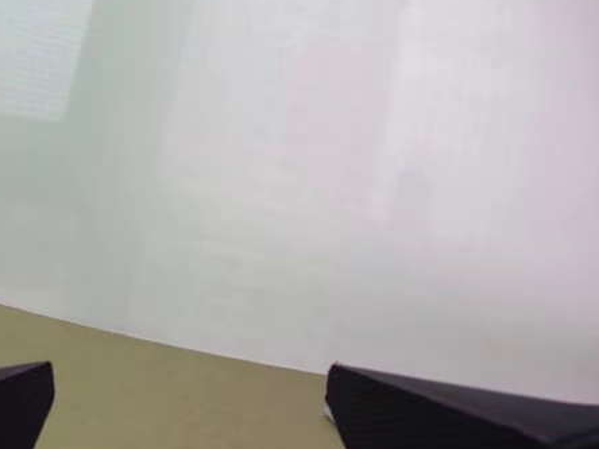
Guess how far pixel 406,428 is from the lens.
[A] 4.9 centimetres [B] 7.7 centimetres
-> [B]
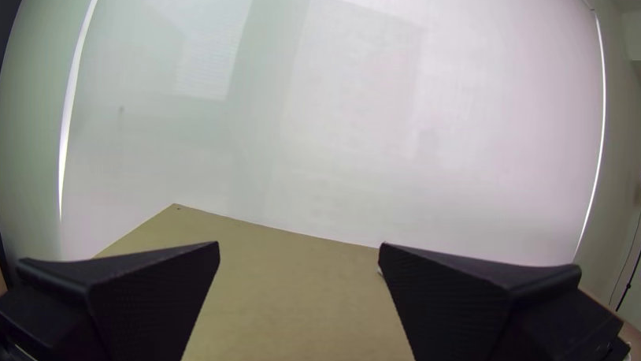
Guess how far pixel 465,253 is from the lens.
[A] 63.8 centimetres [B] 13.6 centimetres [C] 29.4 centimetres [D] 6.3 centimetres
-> [A]
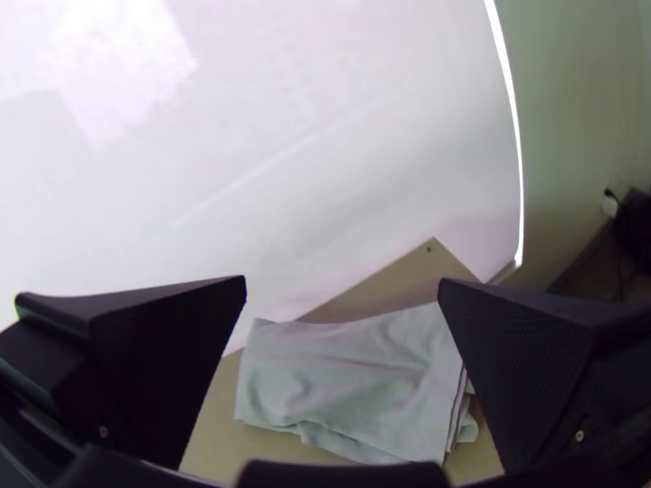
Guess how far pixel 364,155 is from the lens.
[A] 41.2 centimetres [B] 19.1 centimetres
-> [A]
